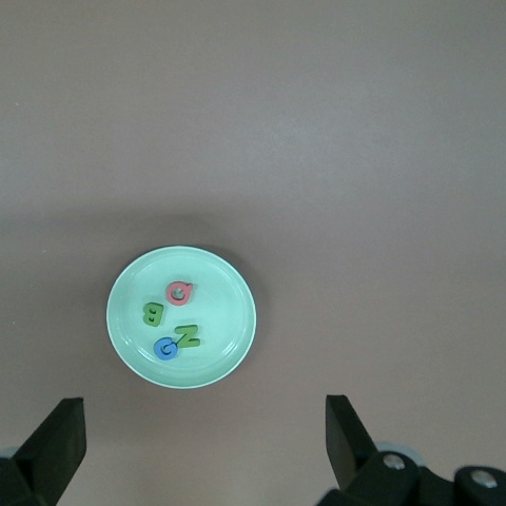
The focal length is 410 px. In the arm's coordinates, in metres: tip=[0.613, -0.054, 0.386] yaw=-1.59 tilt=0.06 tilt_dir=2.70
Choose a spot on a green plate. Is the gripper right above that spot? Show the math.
Green plate: pixel (220, 286)
Spot straight below the gripper: (228, 249)
Offset right in the picture ≈ -0.011 m
Offset up in the picture ≈ -0.050 m
Picture right, in the arm's axes = (cos(yaw), sin(yaw)) = (cos(-1.59), sin(-1.59)) = (-0.019, -1.000)
Picture up, in the arm's axes = (-sin(yaw), cos(yaw)) = (1.000, -0.019)
Move = offset right × picture right + offset up × picture up = -0.011 × (-0.019, -1.000) + (-0.050) × (1.000, -0.019) = (-0.050, 0.012) m
New position = tip + move = (0.613, -0.054) + (-0.050, 0.012) = (0.563, -0.042) m
Length of the move = √((-0.050)² + 0.012²) = 0.051 m
Lined up (within 0.02 m)? 0.051 ≥ 0.02, so no
